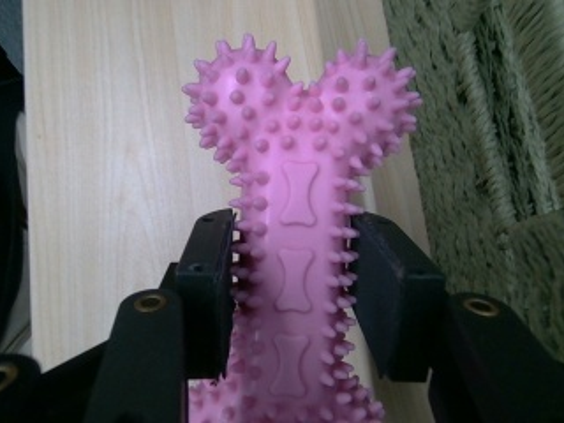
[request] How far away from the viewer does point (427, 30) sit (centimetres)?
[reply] 19.9 cm
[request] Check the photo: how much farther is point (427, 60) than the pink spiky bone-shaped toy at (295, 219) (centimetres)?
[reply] 11.9 cm
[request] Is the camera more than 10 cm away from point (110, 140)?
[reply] Yes
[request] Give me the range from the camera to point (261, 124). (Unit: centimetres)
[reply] 8.4 cm
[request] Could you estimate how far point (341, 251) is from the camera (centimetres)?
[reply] 8.6 cm
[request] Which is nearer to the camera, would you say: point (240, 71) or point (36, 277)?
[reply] Point (240, 71)
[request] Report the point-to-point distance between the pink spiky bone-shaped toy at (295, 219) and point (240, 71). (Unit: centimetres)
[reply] 3.4 cm
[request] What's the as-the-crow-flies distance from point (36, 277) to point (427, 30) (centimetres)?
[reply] 26.1 cm
